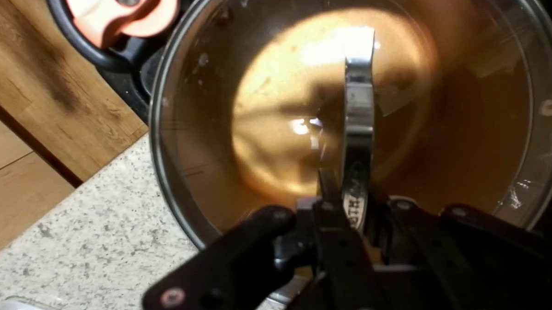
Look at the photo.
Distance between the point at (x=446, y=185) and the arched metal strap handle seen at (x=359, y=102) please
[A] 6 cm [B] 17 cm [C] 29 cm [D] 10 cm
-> B
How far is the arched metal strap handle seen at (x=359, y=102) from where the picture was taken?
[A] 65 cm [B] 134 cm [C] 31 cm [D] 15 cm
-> D
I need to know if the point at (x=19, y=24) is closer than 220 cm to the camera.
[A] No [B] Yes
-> B
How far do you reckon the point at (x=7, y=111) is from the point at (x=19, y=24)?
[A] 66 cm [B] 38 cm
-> B
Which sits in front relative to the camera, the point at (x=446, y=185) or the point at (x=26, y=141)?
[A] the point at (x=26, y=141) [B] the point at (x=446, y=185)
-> B
